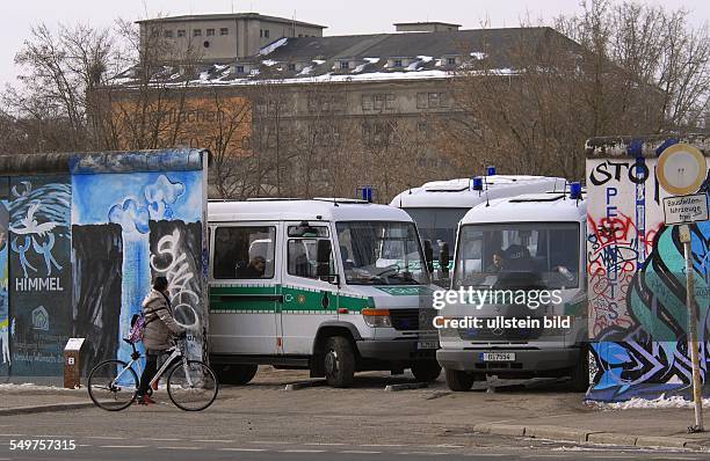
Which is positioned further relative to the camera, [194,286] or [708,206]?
[194,286]

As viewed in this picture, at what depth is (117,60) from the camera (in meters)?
62.2

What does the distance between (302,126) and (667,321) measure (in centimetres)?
5900

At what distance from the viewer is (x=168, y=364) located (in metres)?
22.2

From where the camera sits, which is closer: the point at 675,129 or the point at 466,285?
the point at 466,285

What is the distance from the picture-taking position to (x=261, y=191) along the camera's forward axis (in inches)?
2739

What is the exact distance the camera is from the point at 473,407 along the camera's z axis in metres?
21.9

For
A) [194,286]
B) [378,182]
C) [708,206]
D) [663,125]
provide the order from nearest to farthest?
[708,206], [194,286], [663,125], [378,182]

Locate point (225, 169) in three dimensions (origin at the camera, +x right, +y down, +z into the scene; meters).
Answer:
(-5.39, -2.54, 68.94)

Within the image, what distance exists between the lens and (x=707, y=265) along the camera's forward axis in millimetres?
20984

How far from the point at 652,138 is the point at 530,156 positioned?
29.1 meters

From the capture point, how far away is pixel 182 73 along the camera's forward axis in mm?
64875

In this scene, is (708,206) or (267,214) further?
(267,214)

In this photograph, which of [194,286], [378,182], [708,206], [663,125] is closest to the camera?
[708,206]

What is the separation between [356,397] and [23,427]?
5.49 m

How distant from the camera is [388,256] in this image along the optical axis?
25266 mm

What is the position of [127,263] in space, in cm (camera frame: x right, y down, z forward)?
(-352, 51, 2556)

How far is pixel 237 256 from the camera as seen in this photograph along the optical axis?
2569 centimetres

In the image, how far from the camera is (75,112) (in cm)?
6325

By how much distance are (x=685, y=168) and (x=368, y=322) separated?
718 centimetres

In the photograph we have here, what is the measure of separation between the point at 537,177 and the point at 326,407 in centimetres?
1225

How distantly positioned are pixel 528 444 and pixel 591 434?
742mm

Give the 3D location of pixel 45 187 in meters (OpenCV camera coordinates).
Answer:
(-4.90, -0.69, 26.27)
